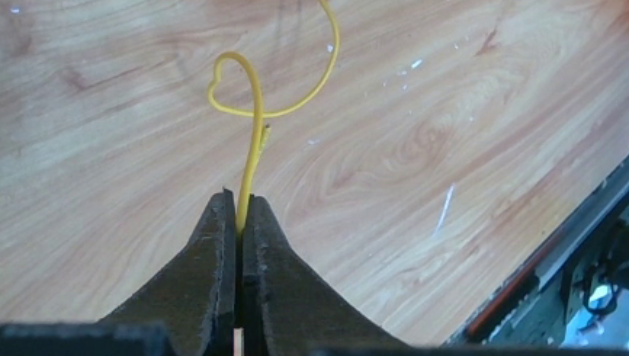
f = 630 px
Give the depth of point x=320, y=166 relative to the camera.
0.277 metres from the camera.

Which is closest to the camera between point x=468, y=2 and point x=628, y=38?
That would be point x=468, y=2.

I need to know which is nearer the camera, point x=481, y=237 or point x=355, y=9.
Point x=355, y=9 is nearer.

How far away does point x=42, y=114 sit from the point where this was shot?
That's 0.169 metres.

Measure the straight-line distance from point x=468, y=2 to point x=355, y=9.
They're about 0.098 metres apart.

